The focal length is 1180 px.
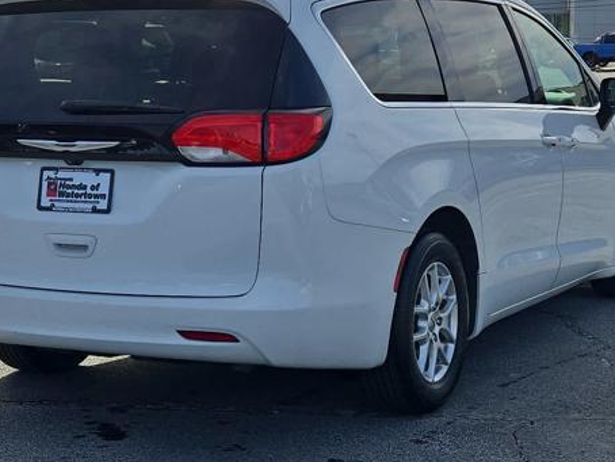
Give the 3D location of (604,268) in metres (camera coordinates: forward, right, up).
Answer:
(6.84, 1.71, -0.22)

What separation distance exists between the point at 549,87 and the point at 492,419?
2.05 meters

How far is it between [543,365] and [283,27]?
2388mm

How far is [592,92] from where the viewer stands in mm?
6781

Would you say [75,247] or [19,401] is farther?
[19,401]

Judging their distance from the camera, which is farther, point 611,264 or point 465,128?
point 611,264

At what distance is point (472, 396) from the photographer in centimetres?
530

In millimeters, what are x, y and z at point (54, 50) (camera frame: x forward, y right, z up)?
(4511, -971, 692)

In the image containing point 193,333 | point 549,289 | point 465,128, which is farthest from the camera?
point 549,289

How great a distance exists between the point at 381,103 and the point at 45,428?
6.21 feet

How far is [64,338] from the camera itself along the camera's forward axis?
4.43m

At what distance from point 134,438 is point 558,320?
119 inches

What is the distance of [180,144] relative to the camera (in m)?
4.23

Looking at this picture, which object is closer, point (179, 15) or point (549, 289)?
point (179, 15)

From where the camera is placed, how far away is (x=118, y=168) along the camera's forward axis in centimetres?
432

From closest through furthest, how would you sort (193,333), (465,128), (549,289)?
(193,333)
(465,128)
(549,289)

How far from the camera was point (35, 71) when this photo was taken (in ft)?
14.9

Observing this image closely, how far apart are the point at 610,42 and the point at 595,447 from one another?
64.0 m

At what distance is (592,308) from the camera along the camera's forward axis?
7.14m

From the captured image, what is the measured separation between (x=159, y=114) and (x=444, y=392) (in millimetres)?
1767

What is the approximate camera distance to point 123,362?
231 inches

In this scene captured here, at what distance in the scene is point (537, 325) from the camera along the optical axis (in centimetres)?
669

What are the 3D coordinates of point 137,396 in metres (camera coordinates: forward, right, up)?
(5.27, -0.76, -0.74)
